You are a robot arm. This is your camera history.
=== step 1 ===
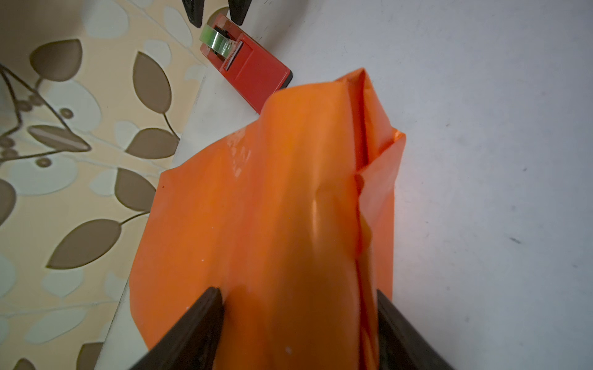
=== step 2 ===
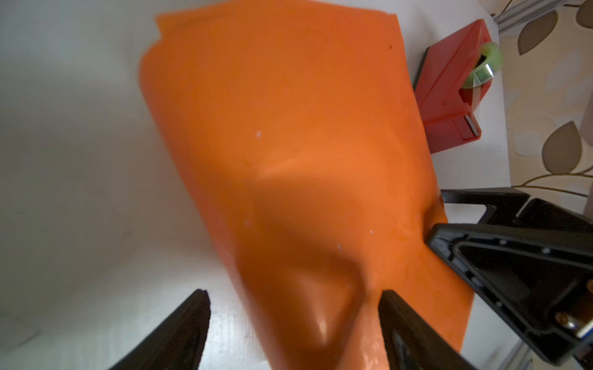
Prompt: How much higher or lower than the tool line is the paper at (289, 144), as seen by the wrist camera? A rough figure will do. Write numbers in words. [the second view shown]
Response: up: sixty-four millimetres

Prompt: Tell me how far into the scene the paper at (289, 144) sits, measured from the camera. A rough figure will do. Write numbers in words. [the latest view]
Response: eighty-three millimetres

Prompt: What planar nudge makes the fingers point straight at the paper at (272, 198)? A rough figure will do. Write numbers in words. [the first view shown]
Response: left: eight millimetres, then up: forty-seven millimetres

